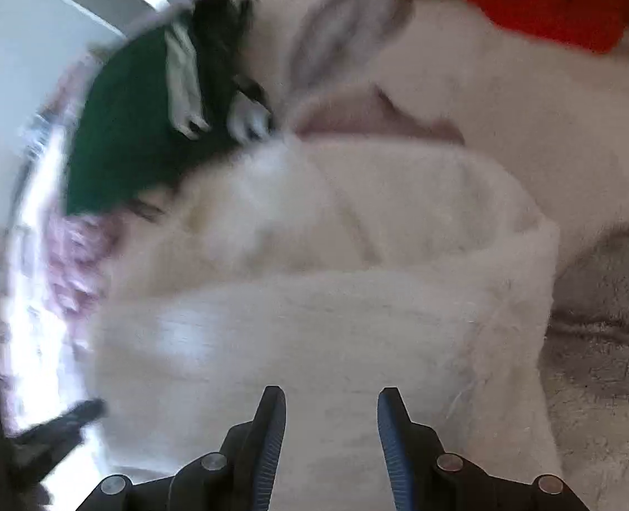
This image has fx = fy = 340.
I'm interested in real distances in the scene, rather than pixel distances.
- Pixel <556, 272> to pixel <221, 85>, how far? Roughly is fine. Spell it out.
- forty-two centimetres
- Pixel <548, 384> to pixel <221, 491>, how far? Roughly is fine. Spell it out.
- twenty-three centimetres
- Pixel <510, 490> to pixel <220, 125>, how far? Roughly is fine. Spell it out.
- forty-three centimetres
- is pixel <510, 490> more distant from the lens than pixel <221, 85>
Write 1 for yes and 0 for no.
- 0
